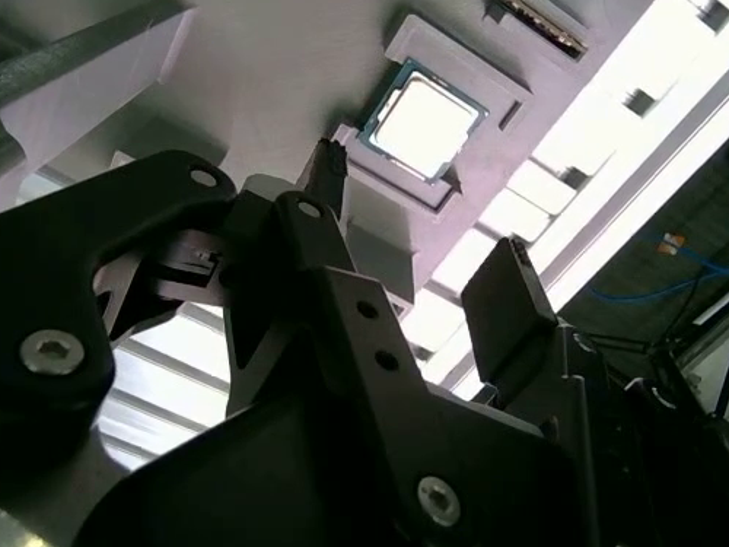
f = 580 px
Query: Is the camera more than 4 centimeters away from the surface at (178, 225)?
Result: yes
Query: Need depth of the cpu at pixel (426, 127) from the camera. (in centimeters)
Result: It's 22.0 centimeters away.
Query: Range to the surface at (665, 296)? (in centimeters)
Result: Depth: 130.6 centimeters.
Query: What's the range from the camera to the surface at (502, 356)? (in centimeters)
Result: Its depth is about 13.0 centimeters.
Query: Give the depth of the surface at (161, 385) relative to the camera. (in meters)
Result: Its depth is about 0.329 meters.
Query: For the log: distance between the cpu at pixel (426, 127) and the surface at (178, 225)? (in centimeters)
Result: Looks like 14.1 centimeters.
